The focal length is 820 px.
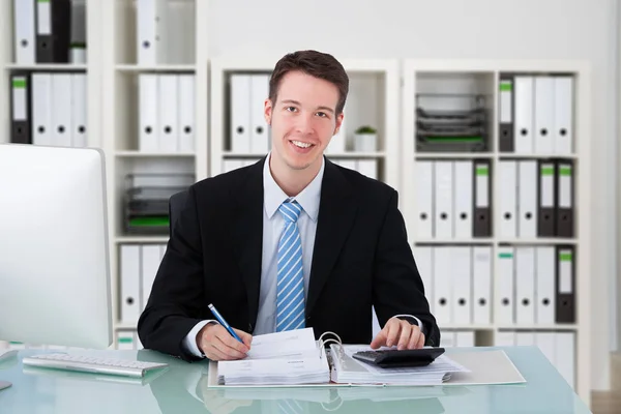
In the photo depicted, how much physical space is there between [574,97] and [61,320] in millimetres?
2848

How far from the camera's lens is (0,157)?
1418 millimetres

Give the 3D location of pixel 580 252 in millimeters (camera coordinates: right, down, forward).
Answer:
(1213, 203, 3672)

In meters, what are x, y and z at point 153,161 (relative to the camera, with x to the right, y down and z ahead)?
(-0.76, -0.22, 3.97)

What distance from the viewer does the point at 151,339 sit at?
177cm

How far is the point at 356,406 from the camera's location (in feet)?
4.48

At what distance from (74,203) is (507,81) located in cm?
266

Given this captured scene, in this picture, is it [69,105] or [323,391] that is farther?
[69,105]

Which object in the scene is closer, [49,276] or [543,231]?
[49,276]

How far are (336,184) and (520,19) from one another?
7.76 ft

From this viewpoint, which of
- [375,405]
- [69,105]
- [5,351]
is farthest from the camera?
[69,105]

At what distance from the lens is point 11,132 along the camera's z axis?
3.65 metres

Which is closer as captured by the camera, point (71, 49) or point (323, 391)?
point (323, 391)

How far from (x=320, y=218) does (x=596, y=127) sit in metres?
2.49

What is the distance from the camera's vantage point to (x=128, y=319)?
3.65 meters

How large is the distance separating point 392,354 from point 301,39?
2726mm

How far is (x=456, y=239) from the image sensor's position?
3691mm

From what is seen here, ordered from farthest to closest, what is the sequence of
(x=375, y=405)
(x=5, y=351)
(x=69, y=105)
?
(x=69, y=105) > (x=5, y=351) > (x=375, y=405)

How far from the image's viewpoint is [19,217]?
4.69 feet

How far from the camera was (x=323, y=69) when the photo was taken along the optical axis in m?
1.97

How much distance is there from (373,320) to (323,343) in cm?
48

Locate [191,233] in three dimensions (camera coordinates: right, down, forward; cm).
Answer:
(-29, 6, 200)

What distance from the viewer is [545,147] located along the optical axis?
12.1 feet
